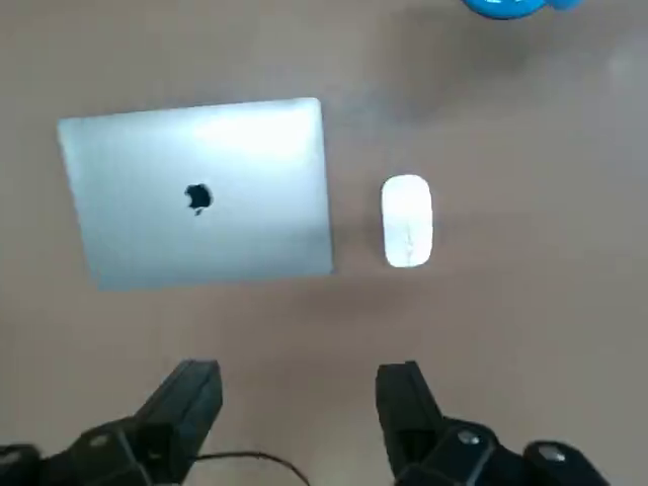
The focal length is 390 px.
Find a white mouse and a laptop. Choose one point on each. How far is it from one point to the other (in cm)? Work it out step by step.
White mouse: pixel (406, 201), depth: about 46.6 cm
Laptop: pixel (206, 194), depth: about 46.8 cm
Difference across the image: about 23.9 cm
Depth difference = 46.8 - 46.6 = 0.2 cm
Distance = sqrt(difference across the image^2 + depth difference^2) = sqrt(23.9^2 + 0.2^2) = 23.9 cm
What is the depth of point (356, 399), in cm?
53.7
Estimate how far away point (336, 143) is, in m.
0.464
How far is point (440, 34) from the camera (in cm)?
44.0
